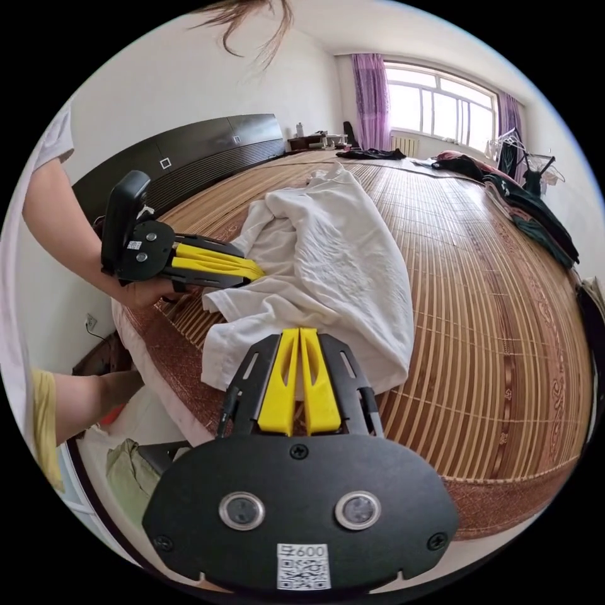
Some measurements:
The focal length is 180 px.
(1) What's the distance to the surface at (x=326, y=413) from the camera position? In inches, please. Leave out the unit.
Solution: 2.5
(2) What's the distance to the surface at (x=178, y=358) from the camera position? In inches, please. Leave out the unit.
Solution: 7.9
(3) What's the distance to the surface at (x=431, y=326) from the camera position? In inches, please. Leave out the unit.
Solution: 6.8
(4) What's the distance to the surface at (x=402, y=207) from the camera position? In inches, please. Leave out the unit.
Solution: 14.5
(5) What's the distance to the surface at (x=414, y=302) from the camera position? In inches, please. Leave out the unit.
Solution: 7.8
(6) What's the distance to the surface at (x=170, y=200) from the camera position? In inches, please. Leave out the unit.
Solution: 39.6
